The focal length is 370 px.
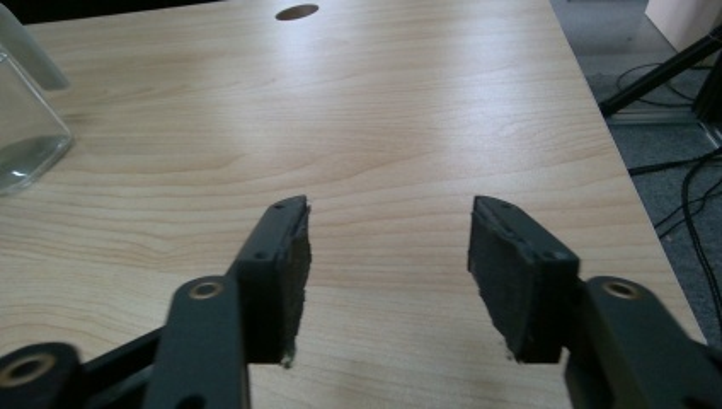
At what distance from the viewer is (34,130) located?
0.242 metres

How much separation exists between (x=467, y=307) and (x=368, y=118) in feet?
0.448

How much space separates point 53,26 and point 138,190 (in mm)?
549

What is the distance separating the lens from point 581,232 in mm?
145

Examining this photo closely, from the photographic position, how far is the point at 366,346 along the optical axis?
12.6cm

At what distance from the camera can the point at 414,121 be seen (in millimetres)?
219

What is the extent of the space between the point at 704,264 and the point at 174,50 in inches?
47.19

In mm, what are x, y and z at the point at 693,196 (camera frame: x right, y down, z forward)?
(954, -21, 1051)

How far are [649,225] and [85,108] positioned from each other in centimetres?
39.8

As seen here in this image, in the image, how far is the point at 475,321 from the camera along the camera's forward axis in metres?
0.127

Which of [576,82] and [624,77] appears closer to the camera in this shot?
[576,82]

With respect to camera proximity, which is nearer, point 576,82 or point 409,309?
point 409,309

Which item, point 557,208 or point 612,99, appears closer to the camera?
point 557,208

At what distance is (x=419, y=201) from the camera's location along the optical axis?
0.171m

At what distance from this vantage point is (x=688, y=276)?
2.933ft

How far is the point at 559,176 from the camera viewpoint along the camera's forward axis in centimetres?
16.9

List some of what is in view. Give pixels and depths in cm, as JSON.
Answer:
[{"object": "jar", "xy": [21, 128], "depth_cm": 23.5}]

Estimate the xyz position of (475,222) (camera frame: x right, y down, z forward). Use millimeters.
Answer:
(29, 5, 94)
